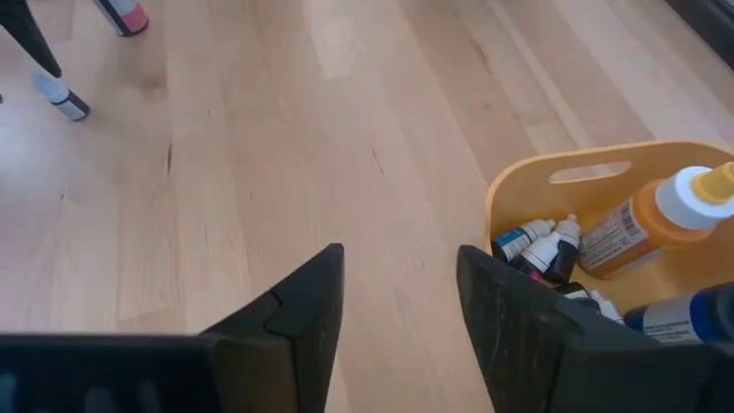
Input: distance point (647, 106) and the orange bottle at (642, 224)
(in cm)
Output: 17.4 cm
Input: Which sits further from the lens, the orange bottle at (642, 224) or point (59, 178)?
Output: point (59, 178)
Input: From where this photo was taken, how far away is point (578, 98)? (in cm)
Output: 31.2 cm
